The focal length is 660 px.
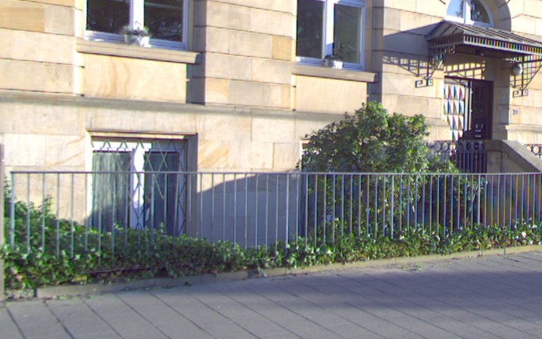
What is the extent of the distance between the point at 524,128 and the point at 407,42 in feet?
12.2

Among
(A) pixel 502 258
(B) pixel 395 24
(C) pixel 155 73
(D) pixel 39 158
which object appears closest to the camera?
(A) pixel 502 258

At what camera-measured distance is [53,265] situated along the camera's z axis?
6175 millimetres

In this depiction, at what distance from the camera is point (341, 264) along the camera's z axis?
7583 mm

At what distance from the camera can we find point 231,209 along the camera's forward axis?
36.0 ft

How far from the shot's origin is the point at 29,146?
954cm

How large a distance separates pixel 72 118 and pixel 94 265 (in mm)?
3951

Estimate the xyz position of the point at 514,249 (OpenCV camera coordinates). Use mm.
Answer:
(3413, 1078, 8975)

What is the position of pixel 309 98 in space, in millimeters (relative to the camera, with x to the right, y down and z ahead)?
(698, -1219, 11820)

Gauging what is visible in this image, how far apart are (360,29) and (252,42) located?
2.66 m

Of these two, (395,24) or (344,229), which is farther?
(395,24)

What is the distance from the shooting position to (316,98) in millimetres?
11869

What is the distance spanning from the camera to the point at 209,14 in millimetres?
10778

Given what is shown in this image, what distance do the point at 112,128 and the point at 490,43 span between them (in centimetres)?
837

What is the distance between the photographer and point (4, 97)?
9.41 meters

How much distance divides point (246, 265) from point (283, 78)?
4988 mm

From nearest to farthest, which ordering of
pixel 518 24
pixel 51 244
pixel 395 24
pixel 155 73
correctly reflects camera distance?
pixel 51 244, pixel 155 73, pixel 395 24, pixel 518 24

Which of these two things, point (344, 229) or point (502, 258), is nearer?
point (344, 229)

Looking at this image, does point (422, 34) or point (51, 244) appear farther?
point (422, 34)

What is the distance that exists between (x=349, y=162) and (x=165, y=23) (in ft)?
23.1

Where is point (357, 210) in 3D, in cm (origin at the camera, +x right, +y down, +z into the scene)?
(119, 55, 898)

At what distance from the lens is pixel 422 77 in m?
12.9

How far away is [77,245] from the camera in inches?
254
